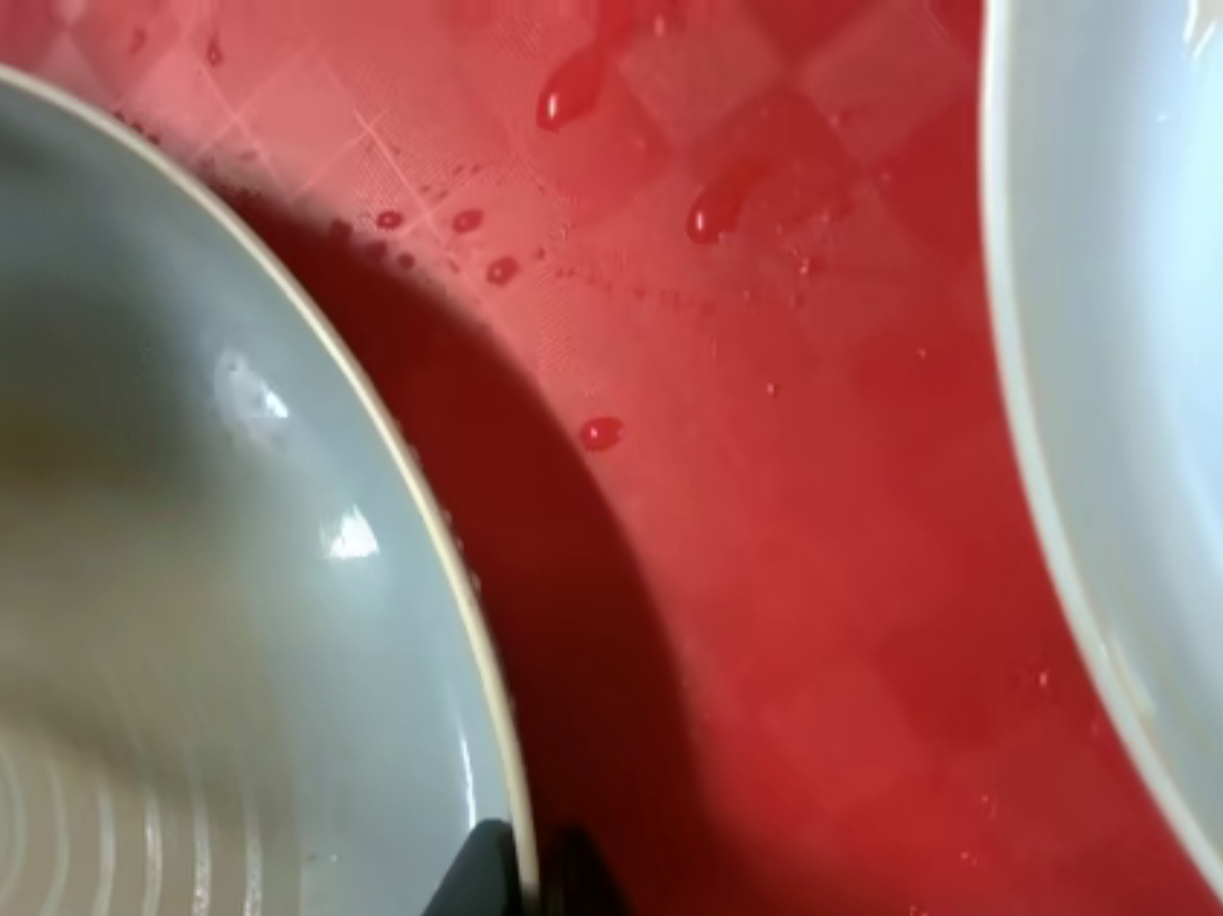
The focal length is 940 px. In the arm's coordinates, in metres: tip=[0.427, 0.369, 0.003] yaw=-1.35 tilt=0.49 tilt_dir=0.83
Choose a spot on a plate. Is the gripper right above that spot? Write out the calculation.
Plate: pixel (123, 798)
Spot straight below the gripper: (532, 859)
Offset right in the image ≈ -0.052 m
Offset up in the image ≈ 0.001 m
Image right, in the arm's axes = (cos(yaw), sin(yaw)) = (cos(-1.35), sin(-1.35)) = (0.219, -0.976)
Image up, in the arm's axes = (-sin(yaw), cos(yaw)) = (0.976, 0.219)
Move = offset right × image right + offset up × image up = -0.052 × (0.219, -0.976) + 0.001 × (0.976, 0.219) = (-0.010, 0.051) m
New position = tip + move = (0.427, 0.369) + (-0.010, 0.051) = (0.417, 0.420) m
Length of the move = √((-0.010)² + 0.051²) = 0.052 m
Lined up (within 0.02 m)? 0.052 ≥ 0.02, so no
